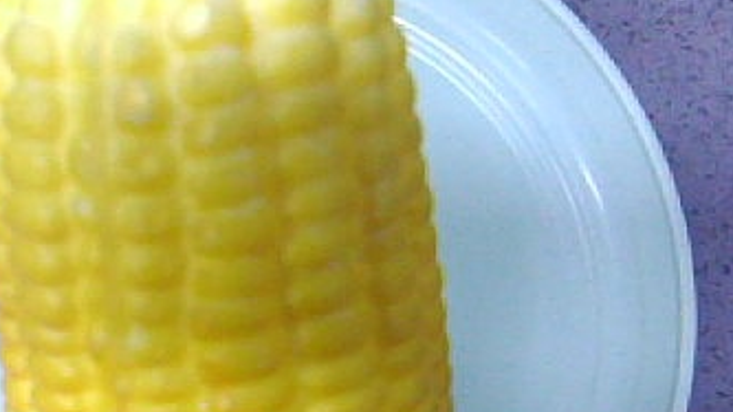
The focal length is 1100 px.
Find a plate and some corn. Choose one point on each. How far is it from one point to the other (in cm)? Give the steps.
Plate: at (562, 236), depth: about 26.4 cm
Corn: at (216, 285), depth: about 9.1 cm
Difference in the image plane: about 7.9 cm
Depth difference = 26.4 - 9.1 = 17.3 cm
Straight-line distance = sqrt(difference in the image plane^2 + depth difference^2) = sqrt(7.9^2 + 17.3^2) = 19.0 cm
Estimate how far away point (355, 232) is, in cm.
9.4
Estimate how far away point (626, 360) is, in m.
0.254
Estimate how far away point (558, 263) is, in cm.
26.5
